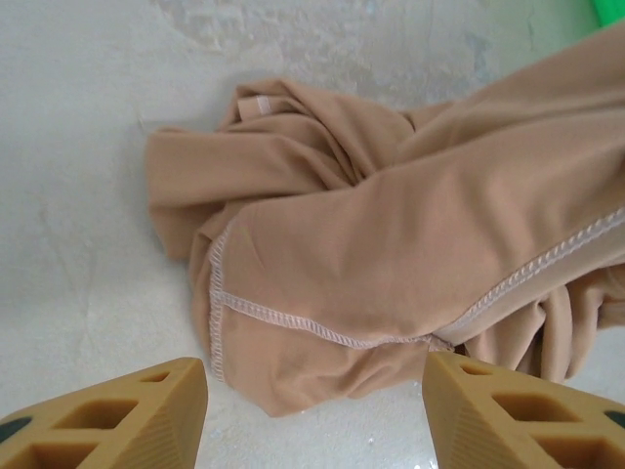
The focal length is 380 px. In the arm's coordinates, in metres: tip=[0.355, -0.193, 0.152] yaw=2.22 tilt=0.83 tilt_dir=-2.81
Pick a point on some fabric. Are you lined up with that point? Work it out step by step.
Fabric: at (358, 236)
Going straight down, the gripper lands at: (241, 365)
Gap right in the image ≈ 0.036 m
Gap up in the image ≈ 0.052 m
Image right, in the arm's axes = (cos(yaw), sin(yaw)) = (cos(2.22), sin(2.22)) = (-0.605, 0.797)
Image up, in the arm's axes = (-sin(yaw), cos(yaw)) = (-0.797, -0.605)
Move = gap right × image right + gap up × image up = 0.036 × (-0.605, 0.797) + 0.052 × (-0.797, -0.605) = (-0.063, -0.003) m
New position = tip + move = (0.355, -0.193) + (-0.063, -0.003) = (0.292, -0.196) m
Length of the move = √((-0.063)² + (-0.003)²) = 0.063 m
Lined up (within 0.02 m)? 0.063 ≥ 0.02, so no
